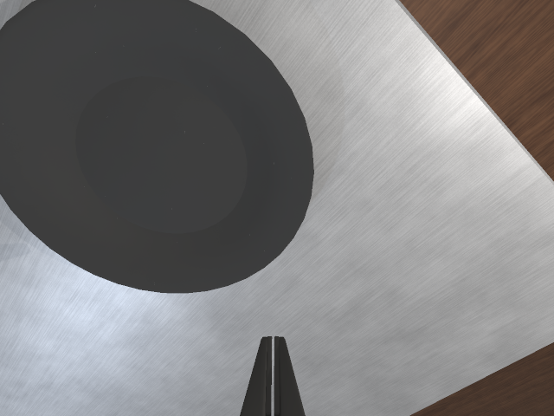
Which has the larger distance to the camera, the spot at x=257, y=269 or the spot at x=187, y=91?
The spot at x=257, y=269
Which is farther out, the spot at x=100, y=303 or the plate at x=150, y=142?
The spot at x=100, y=303
Determine the distance from the spot at x=187, y=91 to the plate at x=150, y=142.
41 mm
How far is the spot at x=397, y=271 from where the picture was taken?
260 mm
What's the depth to the spot at x=359, y=230?
237 mm
